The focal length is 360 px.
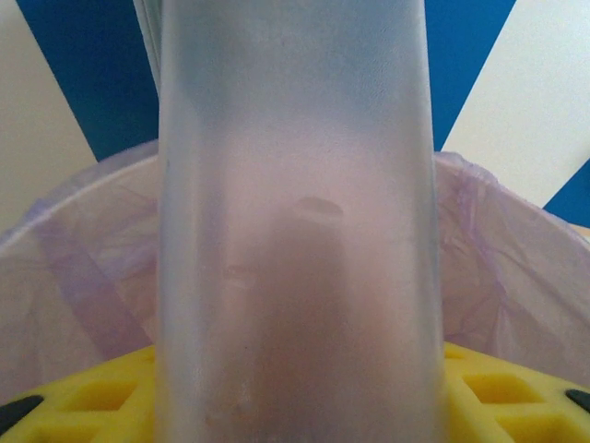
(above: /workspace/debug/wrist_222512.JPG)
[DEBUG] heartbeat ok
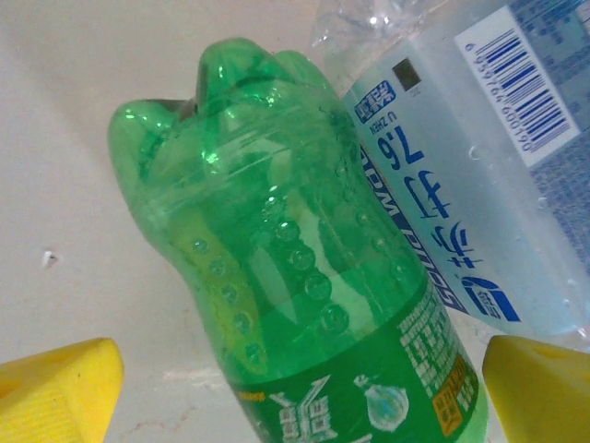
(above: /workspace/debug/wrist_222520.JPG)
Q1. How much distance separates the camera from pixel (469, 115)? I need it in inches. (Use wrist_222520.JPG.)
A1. 3.0 inches

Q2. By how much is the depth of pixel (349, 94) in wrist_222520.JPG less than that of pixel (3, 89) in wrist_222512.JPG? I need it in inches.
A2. 4.7 inches

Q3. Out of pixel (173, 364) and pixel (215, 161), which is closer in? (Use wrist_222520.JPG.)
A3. Pixel (215, 161)

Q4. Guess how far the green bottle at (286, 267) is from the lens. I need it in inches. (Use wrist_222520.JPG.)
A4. 3.0 inches

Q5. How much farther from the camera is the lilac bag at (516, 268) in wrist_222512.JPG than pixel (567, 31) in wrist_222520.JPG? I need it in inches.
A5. 3.4 inches

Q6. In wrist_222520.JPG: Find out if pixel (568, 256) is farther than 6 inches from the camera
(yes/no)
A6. No

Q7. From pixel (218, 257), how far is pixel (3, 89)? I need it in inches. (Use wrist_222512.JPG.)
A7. 9.2 inches

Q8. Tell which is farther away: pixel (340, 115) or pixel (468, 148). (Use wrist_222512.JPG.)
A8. Pixel (468, 148)

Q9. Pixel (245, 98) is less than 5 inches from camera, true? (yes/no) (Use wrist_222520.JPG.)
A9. Yes

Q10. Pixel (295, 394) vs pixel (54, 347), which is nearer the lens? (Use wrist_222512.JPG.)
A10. Pixel (295, 394)

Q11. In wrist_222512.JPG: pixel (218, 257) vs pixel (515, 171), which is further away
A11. Pixel (515, 171)

